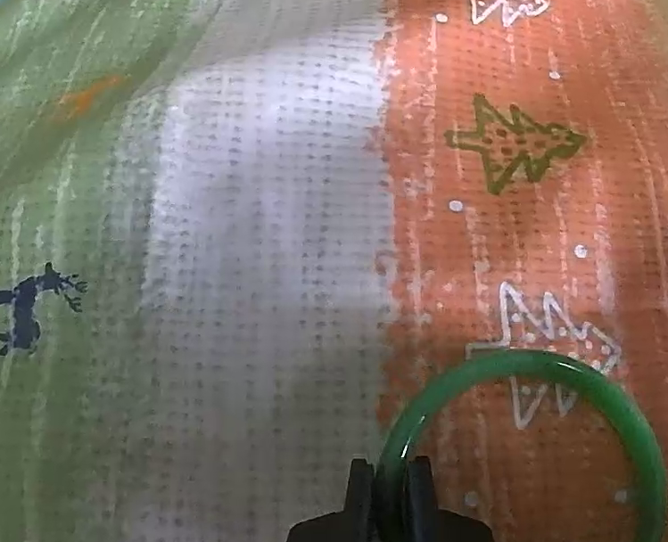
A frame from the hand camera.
Question: Which one is closer up, the spot at (523, 413) or the spot at (529, 71)?
Answer: the spot at (523, 413)

Question: Which one is closer up, the spot at (4, 170) or the spot at (56, 480)?
Answer: the spot at (56, 480)

Question: Which one is closer up, the spot at (388, 99) or the spot at (104, 412)?
Answer: the spot at (104, 412)

Question: What's the 3D distance the spot at (523, 413) to the spot at (104, 412)?
Answer: 4.1 in

Question: distance from the spot at (388, 99) to the spot at (56, 480)?
Answer: 5.6 in

Question: Distance of the spot at (538, 441) from the lens?
Answer: 4.7 in

Question: What is the Euclidean distance between the spot at (529, 71) and the spot at (4, 170)?
Answer: 7.0 in

